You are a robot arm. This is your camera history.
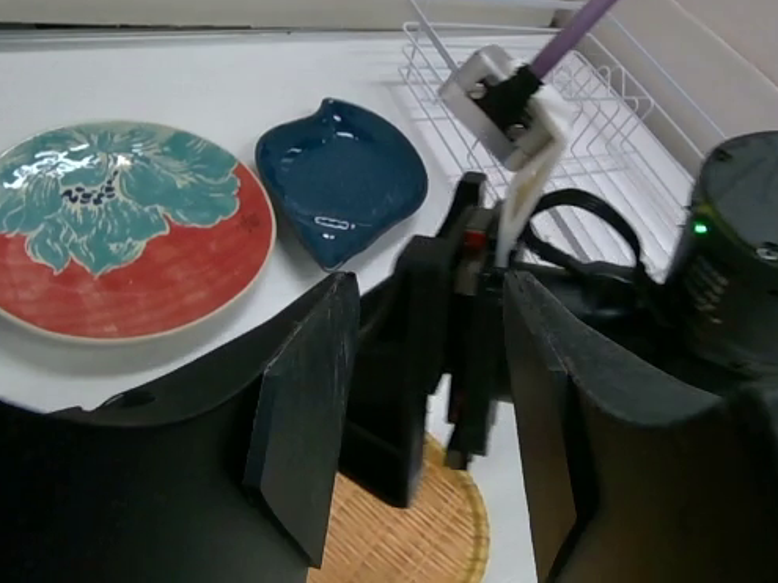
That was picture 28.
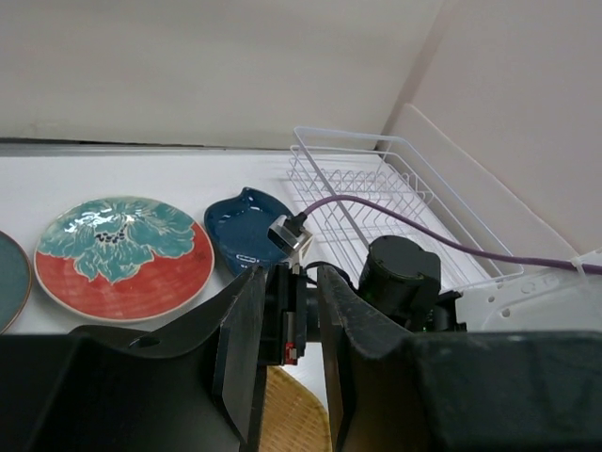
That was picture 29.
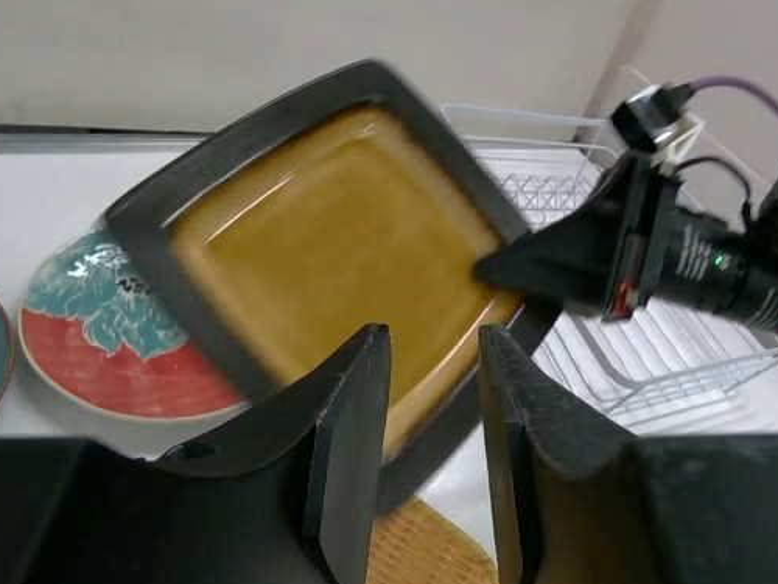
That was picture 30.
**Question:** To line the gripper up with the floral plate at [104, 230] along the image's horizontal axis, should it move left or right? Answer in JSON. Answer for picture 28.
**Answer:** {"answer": "left"}

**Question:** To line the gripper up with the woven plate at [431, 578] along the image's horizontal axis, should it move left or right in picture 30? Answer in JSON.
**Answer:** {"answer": "left"}

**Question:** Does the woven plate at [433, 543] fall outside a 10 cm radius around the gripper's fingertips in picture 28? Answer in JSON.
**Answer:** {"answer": true}

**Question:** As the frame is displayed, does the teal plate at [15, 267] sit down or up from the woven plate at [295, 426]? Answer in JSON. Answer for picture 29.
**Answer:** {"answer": "up"}

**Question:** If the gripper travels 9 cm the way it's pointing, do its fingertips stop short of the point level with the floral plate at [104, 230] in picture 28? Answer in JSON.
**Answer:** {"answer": true}

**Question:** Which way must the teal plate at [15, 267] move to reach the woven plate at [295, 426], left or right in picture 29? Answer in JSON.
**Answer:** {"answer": "right"}

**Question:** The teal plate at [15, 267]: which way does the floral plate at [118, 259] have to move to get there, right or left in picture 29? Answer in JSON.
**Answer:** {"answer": "left"}

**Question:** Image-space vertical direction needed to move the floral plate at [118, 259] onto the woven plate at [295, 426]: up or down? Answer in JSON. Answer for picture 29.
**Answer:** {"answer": "down"}

